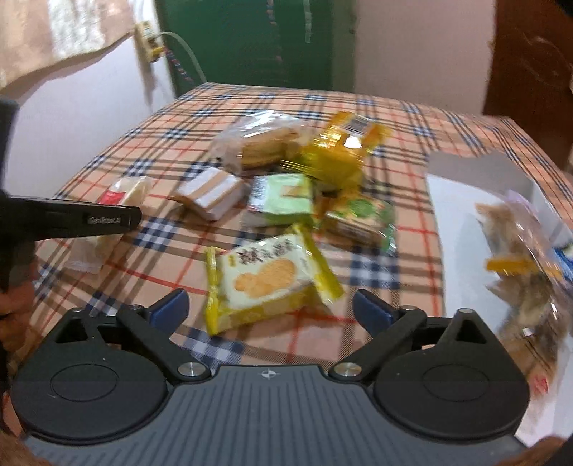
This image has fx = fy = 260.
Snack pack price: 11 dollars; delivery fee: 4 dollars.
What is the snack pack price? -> The snack pack price is 11 dollars.
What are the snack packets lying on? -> The snack packets are lying on a checked cloth.
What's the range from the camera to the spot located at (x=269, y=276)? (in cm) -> 16.9 centimeters
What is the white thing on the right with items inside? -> It is a white bin or tray holding some packets.
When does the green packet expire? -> I can't tell the green packet's expiry date from the photo.
